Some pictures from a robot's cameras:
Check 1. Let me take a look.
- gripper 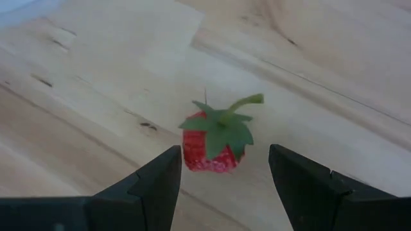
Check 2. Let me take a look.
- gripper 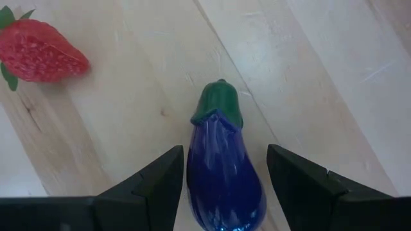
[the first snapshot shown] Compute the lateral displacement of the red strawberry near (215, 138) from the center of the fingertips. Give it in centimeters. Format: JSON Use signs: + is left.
{"left_cm": 0.7}
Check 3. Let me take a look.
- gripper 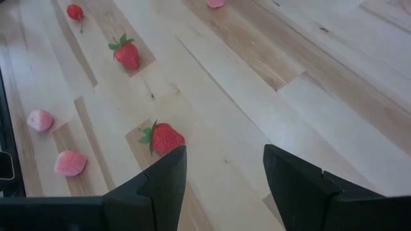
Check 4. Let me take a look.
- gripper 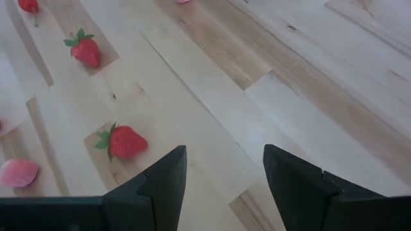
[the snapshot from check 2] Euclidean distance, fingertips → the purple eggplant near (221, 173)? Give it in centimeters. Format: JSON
{"estimate_cm": 1.6}
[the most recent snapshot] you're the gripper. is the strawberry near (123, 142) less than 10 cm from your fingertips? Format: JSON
{"estimate": false}
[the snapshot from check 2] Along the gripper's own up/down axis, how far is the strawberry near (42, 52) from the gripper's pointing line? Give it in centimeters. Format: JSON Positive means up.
{"up_cm": 5.0}
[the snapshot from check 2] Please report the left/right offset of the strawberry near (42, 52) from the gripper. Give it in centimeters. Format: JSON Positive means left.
{"left_cm": 9.2}
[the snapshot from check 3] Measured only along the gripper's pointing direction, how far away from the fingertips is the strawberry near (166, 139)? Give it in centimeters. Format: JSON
{"estimate_cm": 10.4}
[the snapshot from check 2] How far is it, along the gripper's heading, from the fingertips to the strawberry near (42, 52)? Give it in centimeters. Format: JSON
{"estimate_cm": 1.1}
